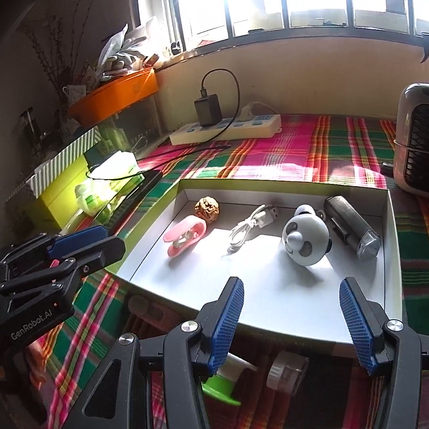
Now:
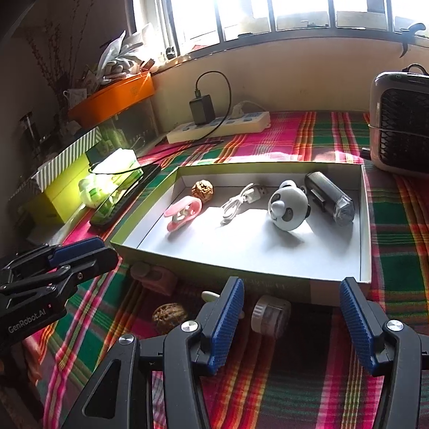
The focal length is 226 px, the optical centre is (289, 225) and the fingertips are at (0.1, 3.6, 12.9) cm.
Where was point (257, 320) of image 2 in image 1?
[274, 380]
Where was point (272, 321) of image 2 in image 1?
[290, 382]
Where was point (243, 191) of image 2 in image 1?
[254, 214]
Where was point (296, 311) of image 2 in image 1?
[313, 362]
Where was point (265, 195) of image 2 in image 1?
[278, 219]
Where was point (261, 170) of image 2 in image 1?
[274, 188]
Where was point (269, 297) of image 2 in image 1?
[287, 353]
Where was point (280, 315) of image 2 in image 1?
[299, 376]
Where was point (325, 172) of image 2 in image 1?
[347, 196]
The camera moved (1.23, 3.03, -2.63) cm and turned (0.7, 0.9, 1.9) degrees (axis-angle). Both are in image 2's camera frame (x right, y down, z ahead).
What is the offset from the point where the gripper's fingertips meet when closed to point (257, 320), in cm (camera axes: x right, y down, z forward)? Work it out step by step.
In image 1: (274, 380)
Lens distortion: too large to triangulate
Depth ≈ 13.0 cm
Right of the camera ≈ -2.0 cm
Down from the camera ≈ 5.9 cm
From the fingertips = (right, down, depth) - fingertips = (-2.0, 5.9, 13.0) - (0.1, 3.6, 12.9) = (-2.1, 2.3, 0.1) cm
Between the fingers? no
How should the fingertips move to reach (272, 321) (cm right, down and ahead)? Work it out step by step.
In image 1: (290, 382)
Lens distortion: too large to triangulate
Depth ≈ 12.9 cm
Right of the camera ≈ -1.1 cm
Down from the camera ≈ 5.9 cm
From the fingertips = (right, down, depth) - fingertips = (-1.1, 5.9, 12.9) - (0.1, 3.6, 12.9) = (-1.2, 2.3, 0.0) cm
Between the fingers? no
